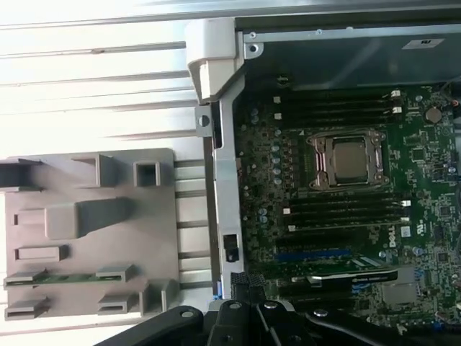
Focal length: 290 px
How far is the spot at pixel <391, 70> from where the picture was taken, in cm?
31.3 cm.
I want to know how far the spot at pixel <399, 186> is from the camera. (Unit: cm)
36.1 cm.
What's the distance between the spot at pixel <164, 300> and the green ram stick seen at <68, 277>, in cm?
13.1 cm.
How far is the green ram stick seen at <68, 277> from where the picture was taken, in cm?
35.4 cm.
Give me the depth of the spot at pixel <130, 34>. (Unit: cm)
37.6 cm.
